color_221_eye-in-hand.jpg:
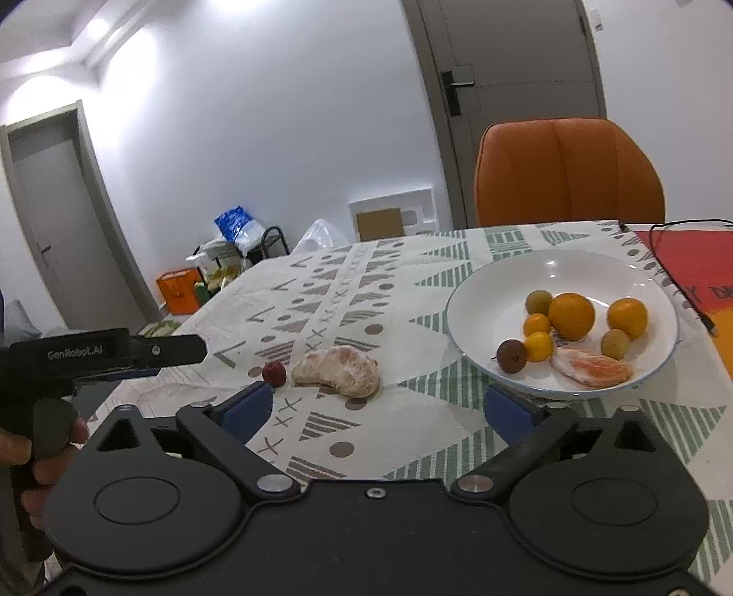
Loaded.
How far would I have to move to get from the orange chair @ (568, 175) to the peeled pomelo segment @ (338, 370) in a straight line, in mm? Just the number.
707
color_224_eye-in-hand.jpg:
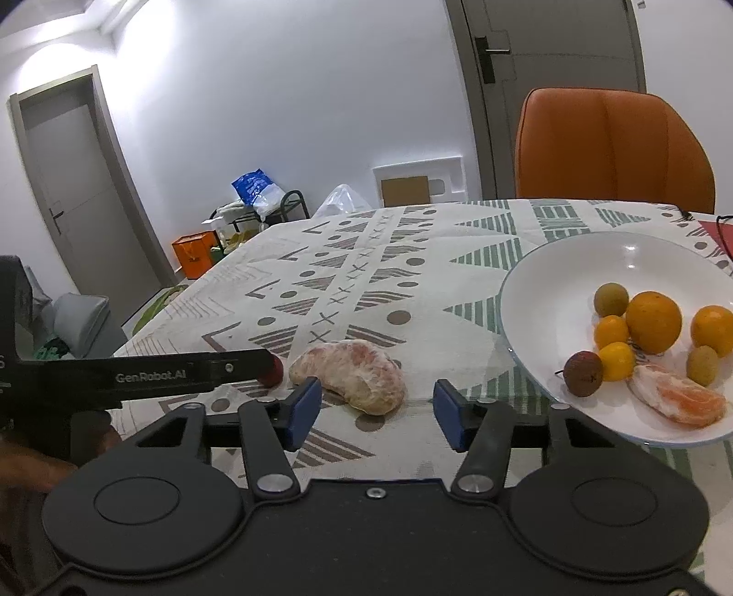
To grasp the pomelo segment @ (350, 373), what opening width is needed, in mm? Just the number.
43
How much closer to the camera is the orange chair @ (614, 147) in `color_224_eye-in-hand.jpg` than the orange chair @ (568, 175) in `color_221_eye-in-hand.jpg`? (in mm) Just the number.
137
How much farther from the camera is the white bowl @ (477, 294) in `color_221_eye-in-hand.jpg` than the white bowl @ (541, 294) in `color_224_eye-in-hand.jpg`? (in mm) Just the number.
92
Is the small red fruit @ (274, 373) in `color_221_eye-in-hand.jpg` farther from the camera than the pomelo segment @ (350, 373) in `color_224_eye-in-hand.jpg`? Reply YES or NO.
YES
